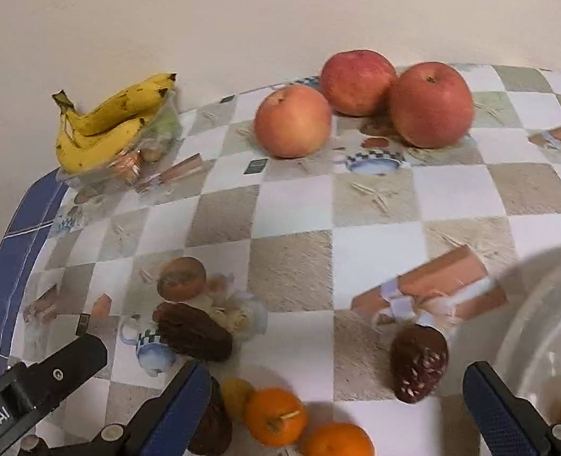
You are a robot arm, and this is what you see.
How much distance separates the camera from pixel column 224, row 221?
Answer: 289 mm or so.
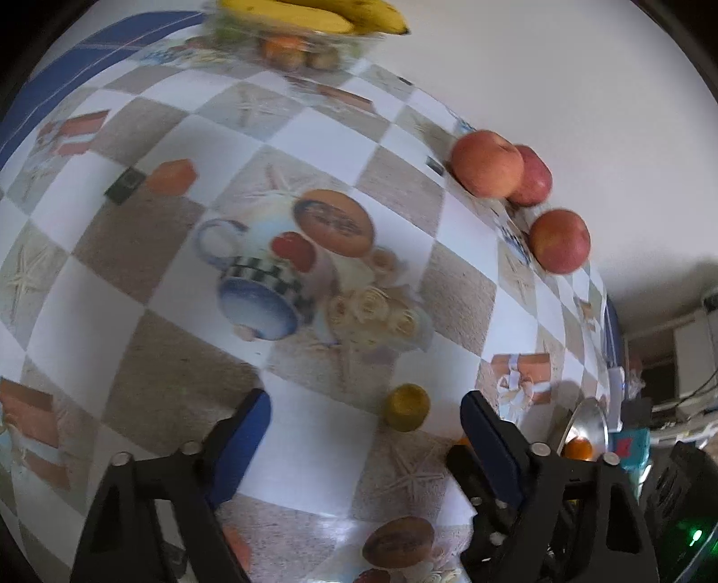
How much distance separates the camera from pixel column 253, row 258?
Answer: 131 mm or so.
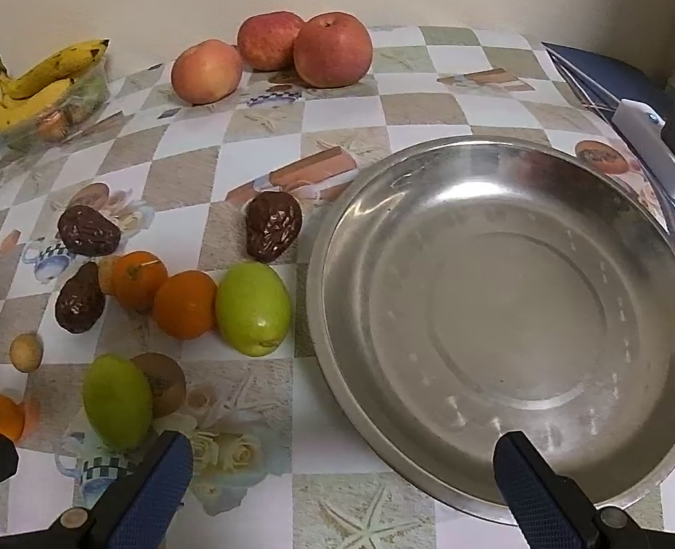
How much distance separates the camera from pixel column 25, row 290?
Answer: 259 mm or so.
